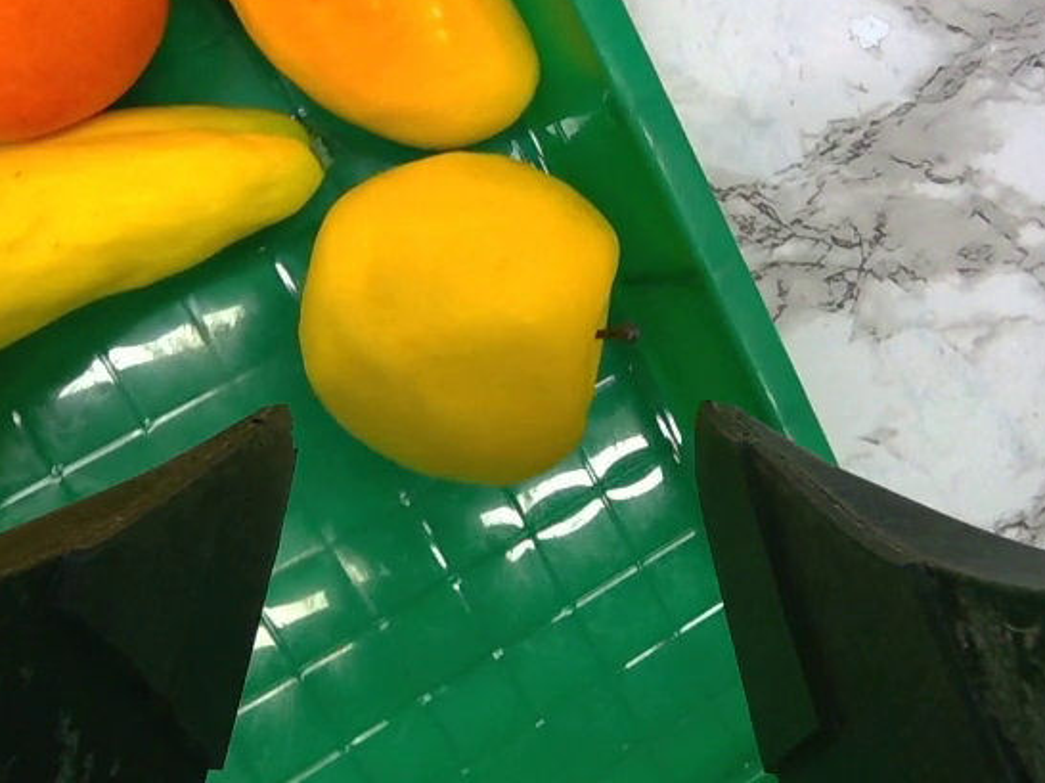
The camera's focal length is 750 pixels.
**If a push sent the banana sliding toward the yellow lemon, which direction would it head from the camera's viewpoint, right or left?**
Right.

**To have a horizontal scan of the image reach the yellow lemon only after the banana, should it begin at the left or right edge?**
Left.

